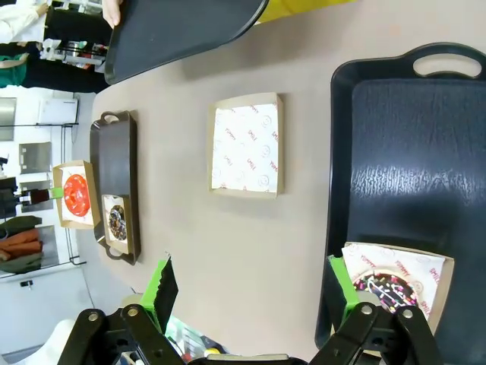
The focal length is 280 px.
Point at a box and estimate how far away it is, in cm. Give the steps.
Position in the image: (245, 134)
Edges: (245, 96), (245, 196)
Apparent size = 196 − 96 = 100 px
Real size ≈ 15.4 cm
Distance from the camera = focal length × real size / apparent size = 280 × 15.4 / 100 = 43.1 cm
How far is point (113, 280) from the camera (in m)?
2.843
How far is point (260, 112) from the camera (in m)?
0.398
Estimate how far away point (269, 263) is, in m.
0.418
